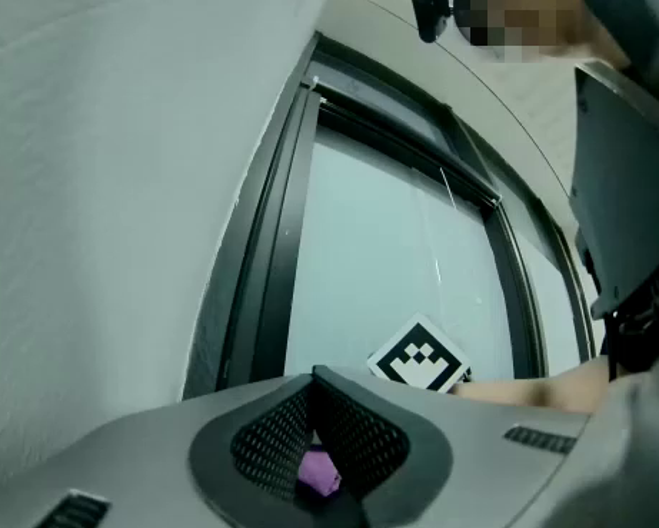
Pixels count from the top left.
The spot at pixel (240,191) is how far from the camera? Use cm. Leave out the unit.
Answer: 26.6
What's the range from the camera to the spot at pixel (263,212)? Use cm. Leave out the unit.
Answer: 28.7
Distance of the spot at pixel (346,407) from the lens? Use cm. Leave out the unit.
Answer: 7.9
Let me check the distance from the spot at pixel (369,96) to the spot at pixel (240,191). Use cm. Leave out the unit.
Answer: 99.6
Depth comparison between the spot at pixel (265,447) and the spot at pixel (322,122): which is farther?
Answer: spot at pixel (322,122)
